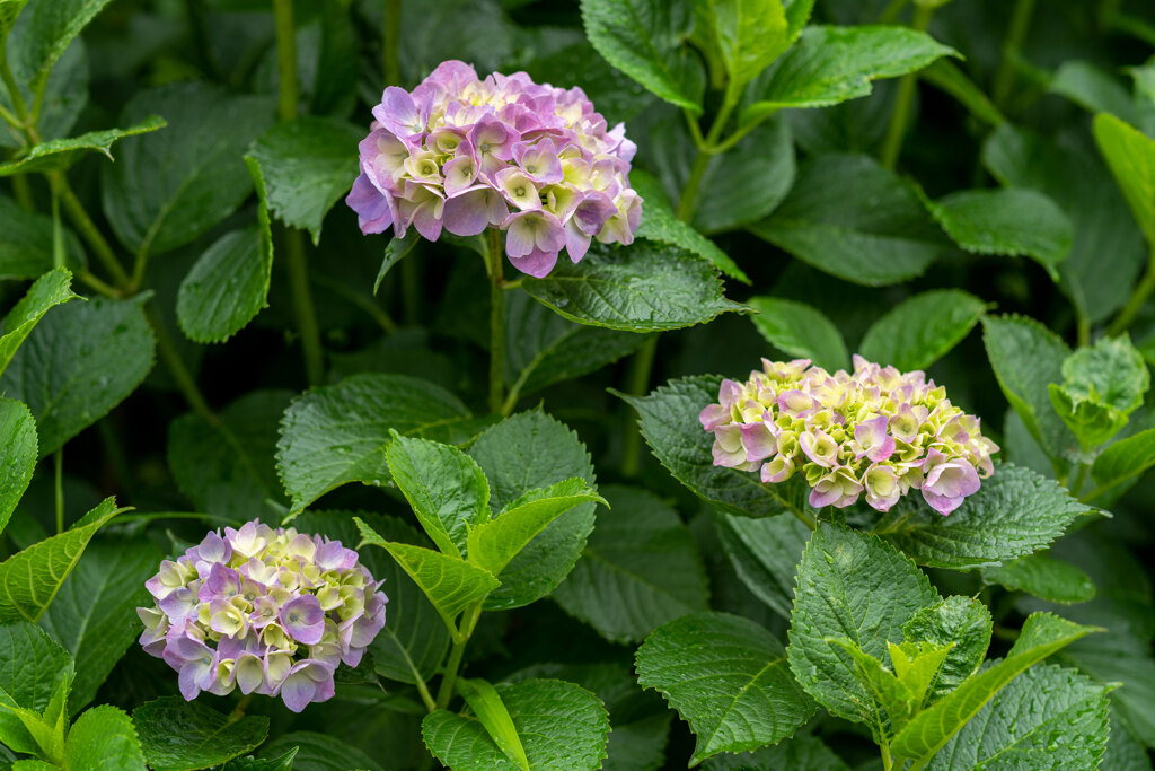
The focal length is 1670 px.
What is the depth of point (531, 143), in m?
0.801
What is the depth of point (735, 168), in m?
1.054
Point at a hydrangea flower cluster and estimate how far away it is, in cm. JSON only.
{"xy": [497, 165], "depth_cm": 79.2}
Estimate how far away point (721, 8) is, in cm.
95.0
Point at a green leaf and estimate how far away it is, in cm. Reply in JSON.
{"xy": [633, 288], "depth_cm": 83.6}
